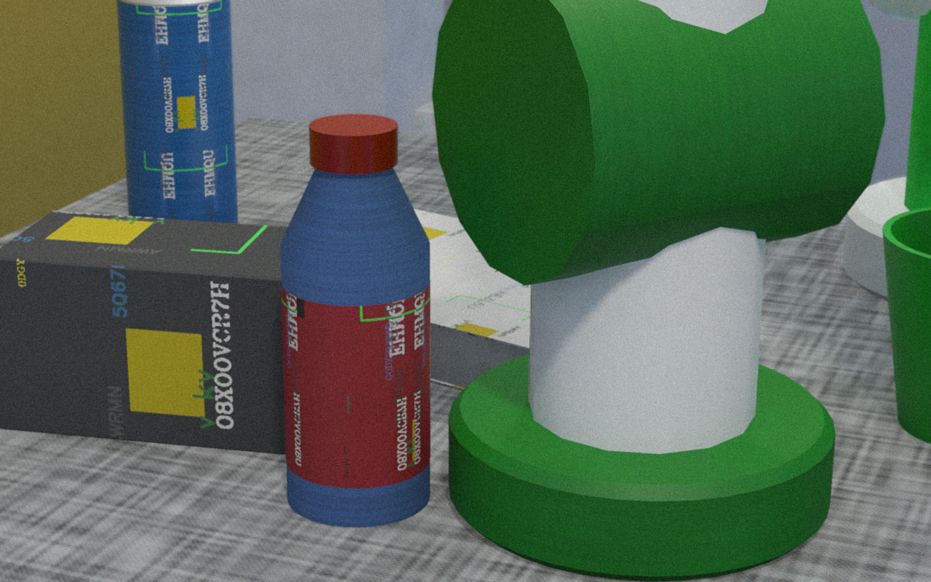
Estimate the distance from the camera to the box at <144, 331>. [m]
0.719 m, roughly.
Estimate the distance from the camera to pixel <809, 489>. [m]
0.645 m, roughly.
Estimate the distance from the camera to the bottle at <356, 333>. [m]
0.643 m, roughly.
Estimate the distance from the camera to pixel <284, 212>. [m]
1.018 m, roughly.
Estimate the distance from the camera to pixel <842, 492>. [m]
0.697 m, roughly.
